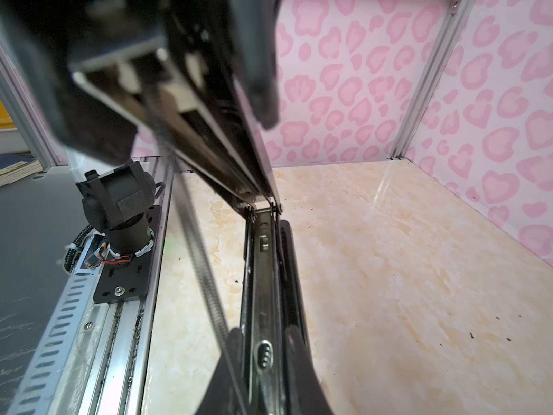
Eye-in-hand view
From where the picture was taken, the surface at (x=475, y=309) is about 15 inches away.
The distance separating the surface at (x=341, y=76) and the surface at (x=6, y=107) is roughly 31 inches.
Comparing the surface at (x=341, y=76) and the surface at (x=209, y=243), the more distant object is the surface at (x=341, y=76).
